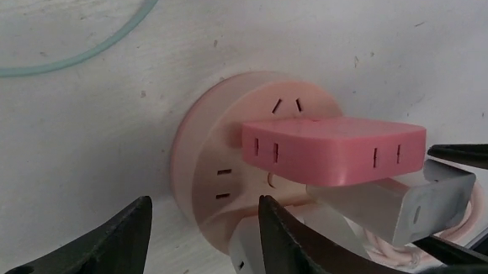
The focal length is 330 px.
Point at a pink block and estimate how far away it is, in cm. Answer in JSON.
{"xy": [339, 150], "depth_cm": 11.4}
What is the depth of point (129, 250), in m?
0.11
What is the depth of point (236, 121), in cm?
15.3
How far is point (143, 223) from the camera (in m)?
0.13
